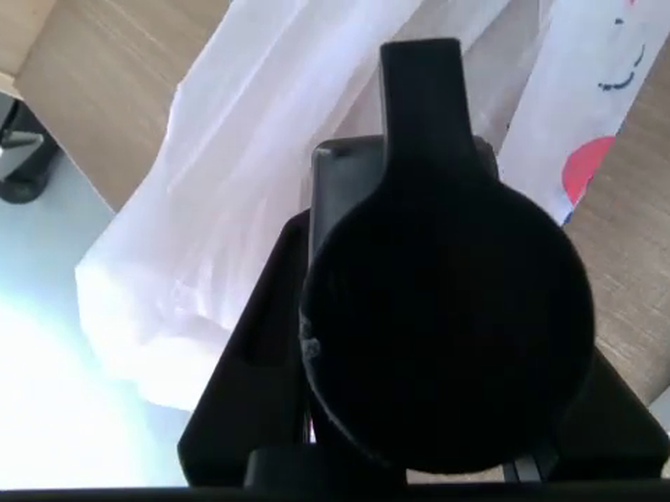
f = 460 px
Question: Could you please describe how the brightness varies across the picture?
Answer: The lower left is very bright and washed out, while the dark object in the middle shows little detail.

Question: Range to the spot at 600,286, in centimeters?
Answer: 21.0 cm from the camera.

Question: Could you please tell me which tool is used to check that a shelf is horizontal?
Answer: A spirit level

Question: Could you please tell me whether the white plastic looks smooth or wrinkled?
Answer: Wrinkled and creased

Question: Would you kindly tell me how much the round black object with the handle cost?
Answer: I'm sorry, but I can't tell its price from the photo.

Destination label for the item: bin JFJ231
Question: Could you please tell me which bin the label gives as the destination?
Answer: The label says the item should go to bin JFJ231.

